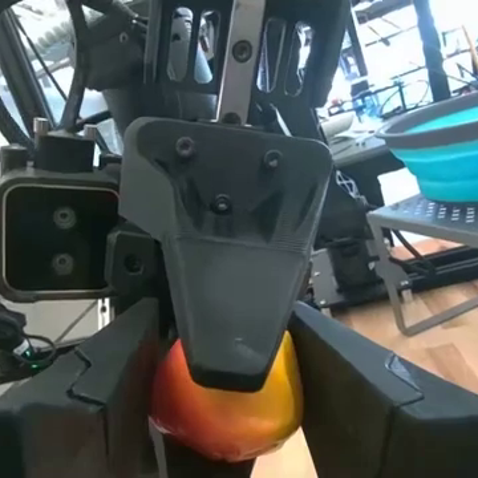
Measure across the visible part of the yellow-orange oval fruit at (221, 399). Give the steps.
Real span ≈ 3.1 cm
Opposite edges: (152, 406), (302, 393)
Span in pixels = √((302 − 152)² + (406 − 393)²) = 151 px
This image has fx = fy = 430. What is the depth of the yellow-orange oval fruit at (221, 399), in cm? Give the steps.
Depth = focal length × real span / span in pixels = 430 × 3.1 / 151 = 8.8 cm
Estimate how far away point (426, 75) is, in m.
1.281
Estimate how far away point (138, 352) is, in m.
0.080
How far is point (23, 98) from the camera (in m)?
0.602
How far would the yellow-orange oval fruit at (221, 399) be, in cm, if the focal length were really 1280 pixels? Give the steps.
Depth = focal length × real span / span in pixels = 1280 × 3.1 / 151 = 26.3 cm
